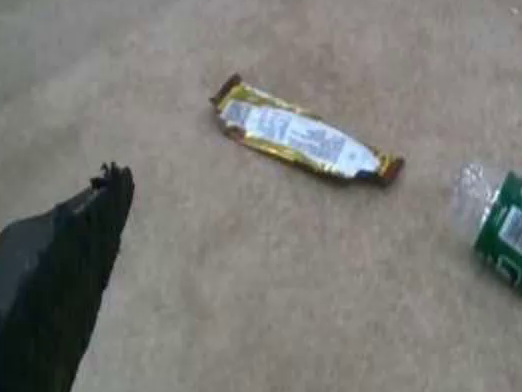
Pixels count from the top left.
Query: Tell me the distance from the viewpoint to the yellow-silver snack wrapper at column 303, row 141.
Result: 49.1 centimeters.
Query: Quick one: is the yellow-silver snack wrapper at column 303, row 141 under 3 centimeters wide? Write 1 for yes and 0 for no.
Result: 0
